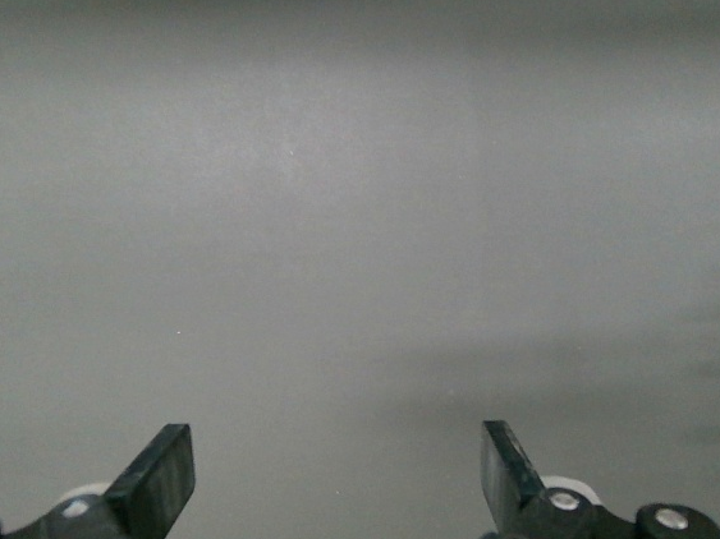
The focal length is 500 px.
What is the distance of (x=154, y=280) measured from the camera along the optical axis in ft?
1.913

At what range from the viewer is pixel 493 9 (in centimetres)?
54.1

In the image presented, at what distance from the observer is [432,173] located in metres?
0.559

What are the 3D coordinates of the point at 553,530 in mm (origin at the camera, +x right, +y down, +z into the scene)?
(38, 51, 95)

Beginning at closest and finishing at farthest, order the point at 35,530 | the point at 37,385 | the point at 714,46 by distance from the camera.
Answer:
the point at 35,530 < the point at 714,46 < the point at 37,385

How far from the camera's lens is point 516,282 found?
0.566m

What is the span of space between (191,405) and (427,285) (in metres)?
0.316

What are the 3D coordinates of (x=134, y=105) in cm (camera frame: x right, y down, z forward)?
(-25.7, -18.7, 56.6)

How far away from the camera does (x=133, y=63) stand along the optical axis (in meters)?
0.562

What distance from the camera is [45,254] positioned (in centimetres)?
58.6

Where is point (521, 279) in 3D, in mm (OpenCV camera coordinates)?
(185, 11, 565)

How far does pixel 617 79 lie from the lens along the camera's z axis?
54.1 centimetres

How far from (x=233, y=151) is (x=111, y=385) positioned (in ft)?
1.033

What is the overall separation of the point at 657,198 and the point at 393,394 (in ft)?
1.235

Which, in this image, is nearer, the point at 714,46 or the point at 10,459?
the point at 714,46

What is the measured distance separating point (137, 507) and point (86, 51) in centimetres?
59.7

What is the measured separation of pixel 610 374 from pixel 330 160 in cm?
40.9

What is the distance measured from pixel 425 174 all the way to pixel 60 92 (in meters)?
0.427

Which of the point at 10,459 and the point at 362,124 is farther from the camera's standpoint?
the point at 10,459

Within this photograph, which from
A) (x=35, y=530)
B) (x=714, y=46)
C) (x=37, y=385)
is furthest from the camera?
(x=37, y=385)

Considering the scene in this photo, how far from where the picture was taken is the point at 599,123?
1.792 feet

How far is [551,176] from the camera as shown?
554 mm

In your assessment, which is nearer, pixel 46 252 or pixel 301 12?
pixel 301 12
